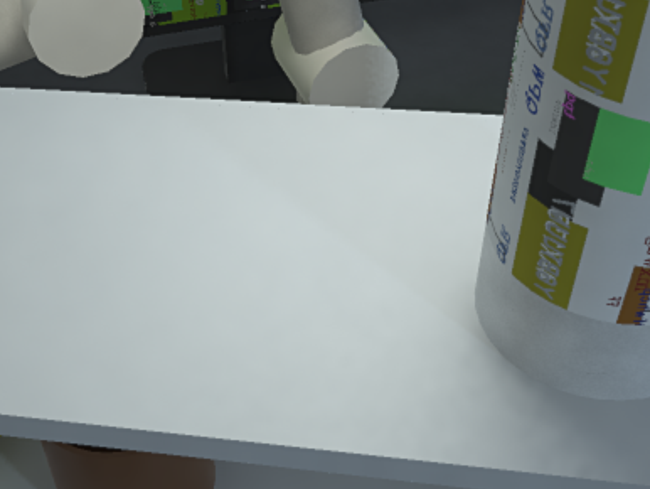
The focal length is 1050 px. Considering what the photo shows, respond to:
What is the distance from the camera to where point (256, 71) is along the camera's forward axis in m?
1.07

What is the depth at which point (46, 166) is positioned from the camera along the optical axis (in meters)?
0.46

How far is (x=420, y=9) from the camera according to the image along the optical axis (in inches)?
46.54

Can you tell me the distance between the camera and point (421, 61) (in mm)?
1114

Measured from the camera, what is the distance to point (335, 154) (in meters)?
0.47
